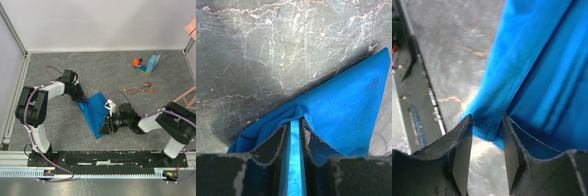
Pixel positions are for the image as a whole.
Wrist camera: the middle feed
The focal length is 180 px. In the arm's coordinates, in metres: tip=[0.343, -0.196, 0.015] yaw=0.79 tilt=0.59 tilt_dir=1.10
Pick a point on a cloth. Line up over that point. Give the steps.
Cloth: at (295, 122)
Where the gripper would land: (290, 115)
Error right in the picture ≈ -0.003 m
Error up in the picture ≈ 0.006 m, ignoring height (the point only appears below the landing spot because of the viewpoint)
Picture right, in the arm's axes = (cos(yaw), sin(yaw)) = (cos(0.79), sin(0.79)) = (0.704, 0.710)
Picture up, in the arm's axes = (-sin(yaw), cos(yaw)) = (-0.710, 0.704)
Move = error right × picture right + error up × picture up = -0.003 × (0.704, 0.710) + 0.006 × (-0.710, 0.704) = (-0.006, 0.002) m
Goal = tip + move = (0.343, -0.196) + (-0.006, 0.002) = (0.337, -0.194) m
Length of the move = √((-0.006)² + 0.002²) = 0.006 m
Lined up to begin with (within 0.02 m)? 0.006 < 0.02, so yes
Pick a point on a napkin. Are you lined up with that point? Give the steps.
Napkin: at (349, 102)
Where the gripper would land: (290, 115)
Error right in the picture ≈ 0.061 m
Error up in the picture ≈ -0.005 m, ignoring height (the point only appears above the landing spot because of the viewpoint)
Picture right, in the arm's axes = (cos(yaw), sin(yaw)) = (cos(0.79), sin(0.79)) = (0.704, 0.710)
Picture up, in the arm's axes = (-sin(yaw), cos(yaw)) = (-0.710, 0.704)
Move = error right × picture right + error up × picture up = 0.061 × (0.704, 0.710) + (-0.005) × (-0.710, 0.704) = (0.046, 0.040) m
Goal = tip + move = (0.343, -0.196) + (0.046, 0.040) = (0.389, -0.156) m
Length of the move = √(0.046² + 0.040²) = 0.061 m
Lined up (within 0.02 m)? 0.061 ≥ 0.02, so no
